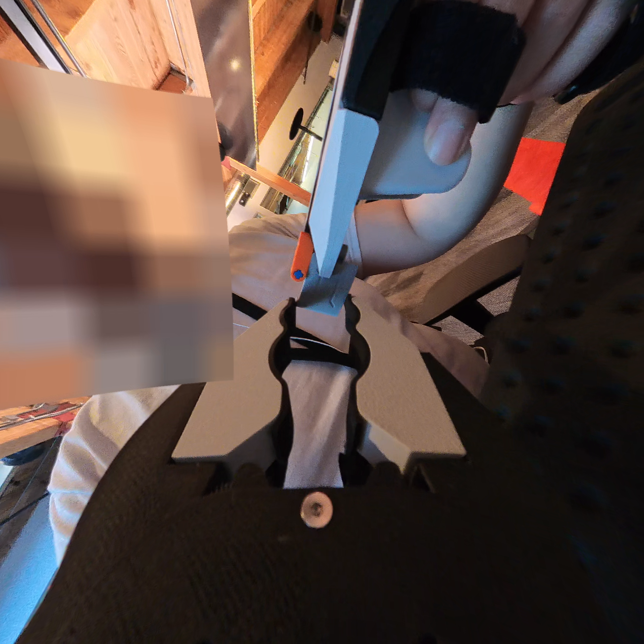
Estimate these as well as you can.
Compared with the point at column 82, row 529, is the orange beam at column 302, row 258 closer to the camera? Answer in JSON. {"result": false}
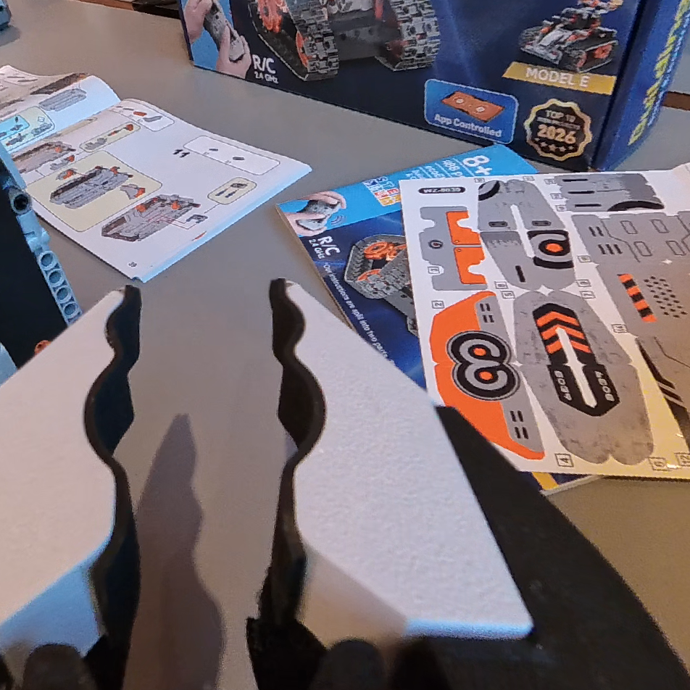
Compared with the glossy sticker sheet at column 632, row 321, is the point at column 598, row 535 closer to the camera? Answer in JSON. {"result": true}
